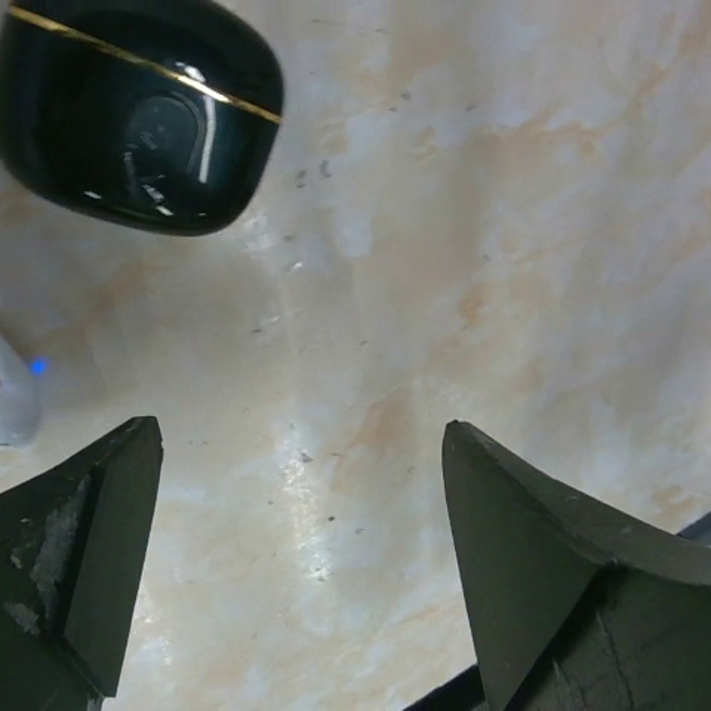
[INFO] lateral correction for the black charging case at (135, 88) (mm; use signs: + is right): -28
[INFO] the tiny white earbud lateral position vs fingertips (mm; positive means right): -69
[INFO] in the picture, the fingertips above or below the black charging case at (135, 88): below
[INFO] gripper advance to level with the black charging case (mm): 25
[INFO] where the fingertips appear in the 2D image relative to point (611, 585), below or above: above
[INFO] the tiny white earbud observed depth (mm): 149
